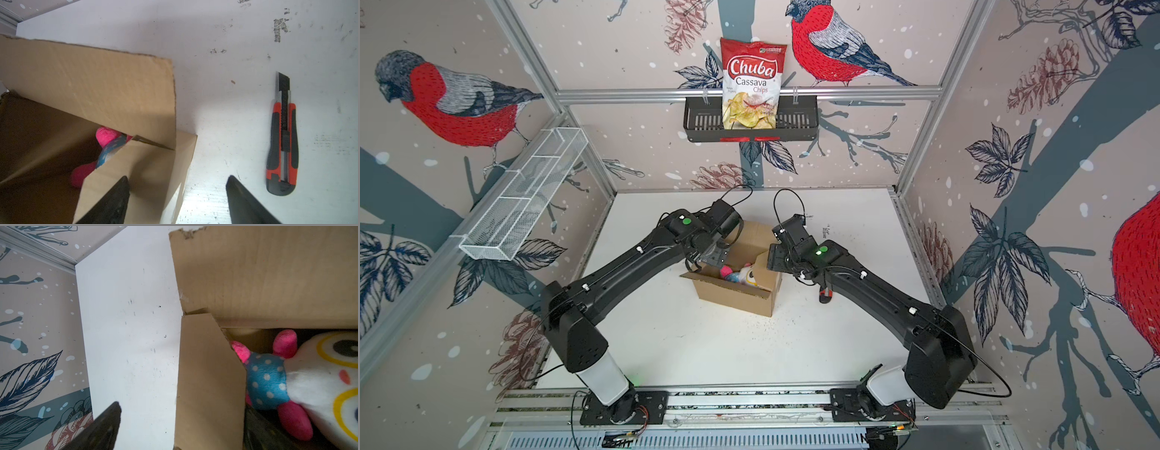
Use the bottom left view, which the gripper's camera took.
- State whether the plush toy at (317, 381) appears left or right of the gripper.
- Right.
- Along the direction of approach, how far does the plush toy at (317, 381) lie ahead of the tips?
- 3.5 centimeters.
